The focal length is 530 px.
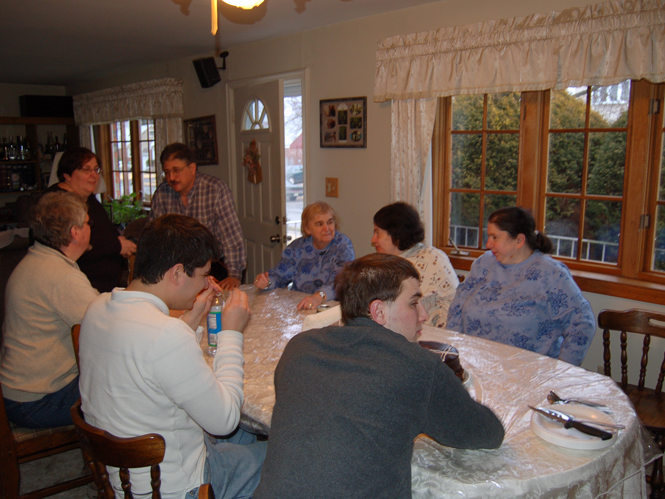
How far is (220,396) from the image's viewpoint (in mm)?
1316

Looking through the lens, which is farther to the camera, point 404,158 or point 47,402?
point 404,158

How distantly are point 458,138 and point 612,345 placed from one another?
1578 mm

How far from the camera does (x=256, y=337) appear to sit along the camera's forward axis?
221cm

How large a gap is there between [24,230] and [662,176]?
13.6 ft

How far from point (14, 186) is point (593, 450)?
310 inches

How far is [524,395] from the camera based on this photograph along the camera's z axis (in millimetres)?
1629

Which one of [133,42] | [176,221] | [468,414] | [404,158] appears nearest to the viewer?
[468,414]

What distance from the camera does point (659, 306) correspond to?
8.59 feet

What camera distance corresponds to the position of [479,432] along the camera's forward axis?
1226 millimetres

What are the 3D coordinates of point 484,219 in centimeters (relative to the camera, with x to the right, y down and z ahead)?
(99, -20, 341)

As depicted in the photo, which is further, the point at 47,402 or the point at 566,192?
the point at 566,192

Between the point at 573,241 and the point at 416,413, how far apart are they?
2.35 metres

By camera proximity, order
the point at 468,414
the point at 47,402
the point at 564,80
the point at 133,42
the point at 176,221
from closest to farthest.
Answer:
the point at 468,414 < the point at 176,221 < the point at 47,402 < the point at 564,80 < the point at 133,42

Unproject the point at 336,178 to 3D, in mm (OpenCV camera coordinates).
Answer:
(32, -557, 4121)

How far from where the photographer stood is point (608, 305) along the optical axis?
110 inches

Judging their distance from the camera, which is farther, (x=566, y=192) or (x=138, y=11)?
(x=138, y=11)

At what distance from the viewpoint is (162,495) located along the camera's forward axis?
4.49 feet

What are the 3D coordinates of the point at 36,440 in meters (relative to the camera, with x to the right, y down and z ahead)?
(-1.13, 0.73, 2.02)

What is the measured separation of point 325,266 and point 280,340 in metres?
0.86

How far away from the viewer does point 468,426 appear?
1194mm

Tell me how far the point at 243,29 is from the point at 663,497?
396 centimetres

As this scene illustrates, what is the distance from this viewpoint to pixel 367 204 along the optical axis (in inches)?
154
